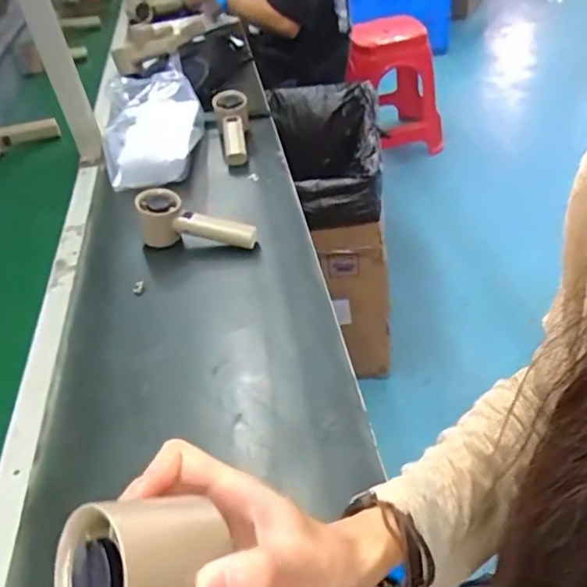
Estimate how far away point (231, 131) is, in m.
0.942
